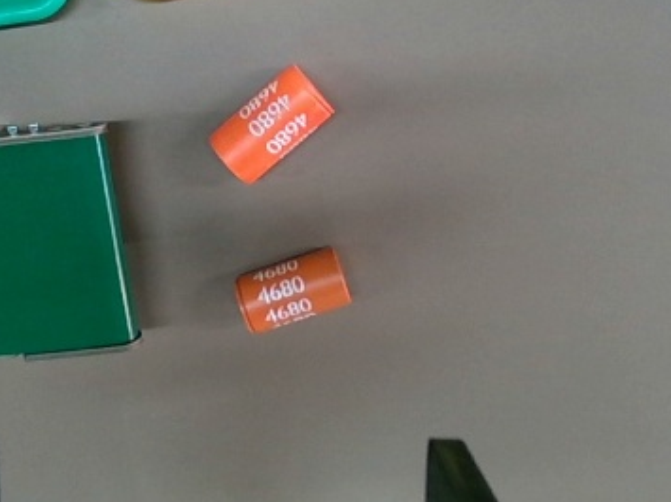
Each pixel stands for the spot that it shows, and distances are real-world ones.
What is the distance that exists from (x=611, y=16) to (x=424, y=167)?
172mm

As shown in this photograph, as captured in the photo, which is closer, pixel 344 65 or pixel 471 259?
pixel 344 65

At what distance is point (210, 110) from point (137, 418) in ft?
0.879

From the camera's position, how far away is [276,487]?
650mm

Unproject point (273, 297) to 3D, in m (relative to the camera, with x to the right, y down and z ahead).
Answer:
(-0.047, 0.034, 0.545)

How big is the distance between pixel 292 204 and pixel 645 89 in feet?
0.910

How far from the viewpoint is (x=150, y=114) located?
20.59 inches

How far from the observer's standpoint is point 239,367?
0.605 metres

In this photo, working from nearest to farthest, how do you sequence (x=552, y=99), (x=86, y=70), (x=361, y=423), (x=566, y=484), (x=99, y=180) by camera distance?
(x=99, y=180) < (x=86, y=70) < (x=552, y=99) < (x=361, y=423) < (x=566, y=484)

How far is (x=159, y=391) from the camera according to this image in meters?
0.605

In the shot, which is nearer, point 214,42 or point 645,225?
point 214,42

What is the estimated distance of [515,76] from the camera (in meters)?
0.543

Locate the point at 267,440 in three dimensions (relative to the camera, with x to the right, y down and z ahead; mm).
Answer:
(-59, 160, 632)

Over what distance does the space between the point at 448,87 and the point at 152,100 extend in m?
0.219

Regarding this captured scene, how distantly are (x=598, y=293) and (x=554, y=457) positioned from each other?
0.155 m

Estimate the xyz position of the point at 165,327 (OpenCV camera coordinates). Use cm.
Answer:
(-13.7, 6.1, 58.5)

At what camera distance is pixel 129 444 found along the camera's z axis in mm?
620

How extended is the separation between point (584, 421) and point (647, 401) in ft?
0.180

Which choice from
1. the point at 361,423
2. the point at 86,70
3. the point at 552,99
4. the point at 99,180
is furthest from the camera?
the point at 361,423

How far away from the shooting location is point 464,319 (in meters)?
0.611

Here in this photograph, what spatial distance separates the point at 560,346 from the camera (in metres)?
0.628

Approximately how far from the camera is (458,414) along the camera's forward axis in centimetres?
64.2
